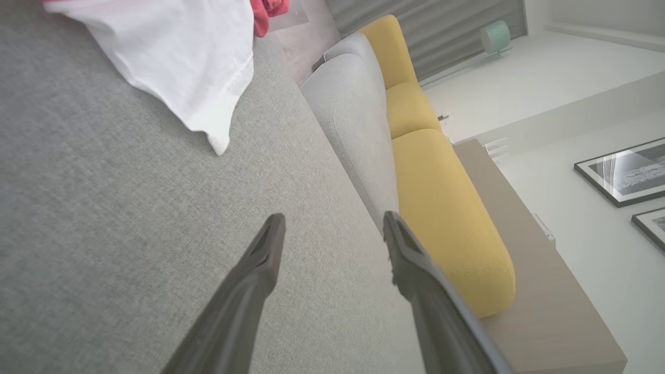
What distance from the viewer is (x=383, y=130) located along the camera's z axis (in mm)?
1201

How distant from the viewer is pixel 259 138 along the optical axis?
9.29 inches

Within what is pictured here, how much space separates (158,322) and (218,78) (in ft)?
0.551

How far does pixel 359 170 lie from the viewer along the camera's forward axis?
0.712 metres

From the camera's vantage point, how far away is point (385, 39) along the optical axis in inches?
99.90

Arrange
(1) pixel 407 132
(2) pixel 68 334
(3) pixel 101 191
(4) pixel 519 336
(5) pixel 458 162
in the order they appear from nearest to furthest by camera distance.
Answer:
(2) pixel 68 334 < (3) pixel 101 191 < (4) pixel 519 336 < (5) pixel 458 162 < (1) pixel 407 132

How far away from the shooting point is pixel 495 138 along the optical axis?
6.301 ft

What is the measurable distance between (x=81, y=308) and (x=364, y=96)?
41.08 inches

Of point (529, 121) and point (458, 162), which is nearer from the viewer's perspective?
point (458, 162)

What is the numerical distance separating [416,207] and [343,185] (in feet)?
2.569

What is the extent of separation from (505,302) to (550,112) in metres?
1.640

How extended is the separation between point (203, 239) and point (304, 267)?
0.346 feet

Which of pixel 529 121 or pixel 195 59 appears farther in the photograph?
pixel 529 121

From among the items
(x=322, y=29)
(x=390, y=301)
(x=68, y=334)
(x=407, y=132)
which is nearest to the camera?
(x=68, y=334)

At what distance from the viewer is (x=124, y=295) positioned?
115 millimetres

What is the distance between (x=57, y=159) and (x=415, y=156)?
1.483 m

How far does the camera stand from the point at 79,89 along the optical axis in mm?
118

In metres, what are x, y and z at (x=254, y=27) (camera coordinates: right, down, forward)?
(-0.081, -0.177, 0.258)

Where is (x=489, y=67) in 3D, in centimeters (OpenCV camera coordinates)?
(177.0, -148.4, 280.8)

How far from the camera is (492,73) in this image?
263.9 cm

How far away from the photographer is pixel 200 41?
16.2cm

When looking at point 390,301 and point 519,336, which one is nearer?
point 390,301

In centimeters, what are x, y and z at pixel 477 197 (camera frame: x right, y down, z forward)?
(61.8, -0.3, 107.8)
